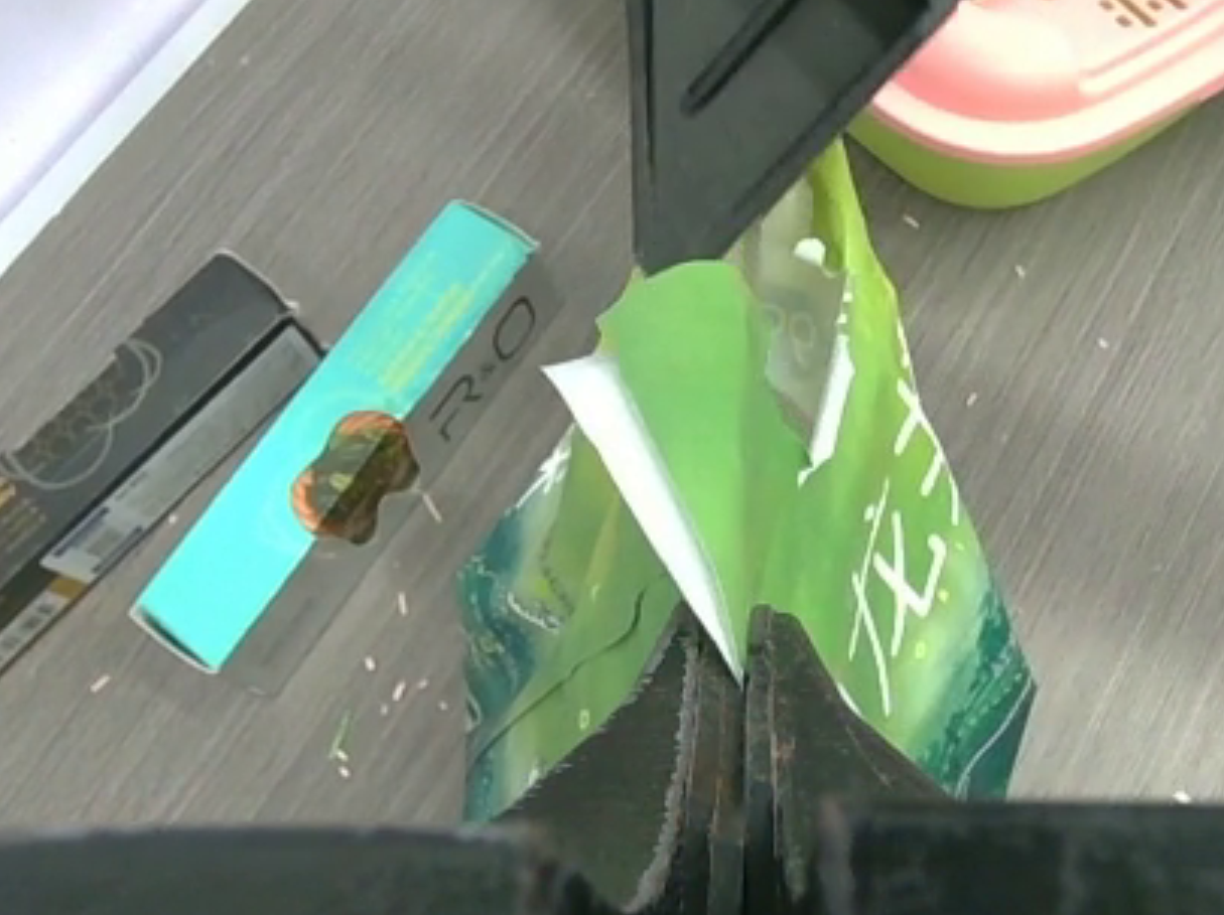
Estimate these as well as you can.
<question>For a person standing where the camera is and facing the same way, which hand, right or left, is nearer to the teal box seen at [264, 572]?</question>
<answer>left</answer>
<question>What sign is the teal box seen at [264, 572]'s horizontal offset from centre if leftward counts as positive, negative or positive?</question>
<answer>positive</answer>
